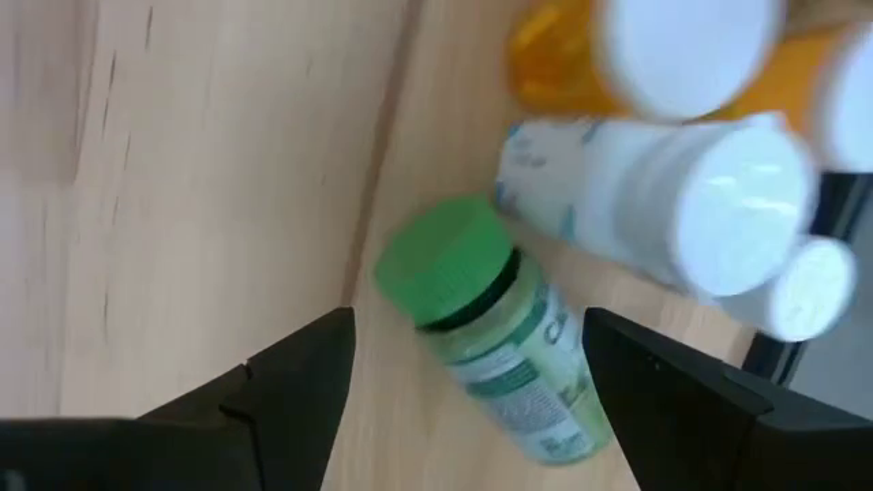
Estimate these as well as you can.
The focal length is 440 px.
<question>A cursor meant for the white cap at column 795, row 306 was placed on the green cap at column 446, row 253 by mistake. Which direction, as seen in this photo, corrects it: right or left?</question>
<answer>right</answer>
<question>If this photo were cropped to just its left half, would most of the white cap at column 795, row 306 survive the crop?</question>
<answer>no</answer>
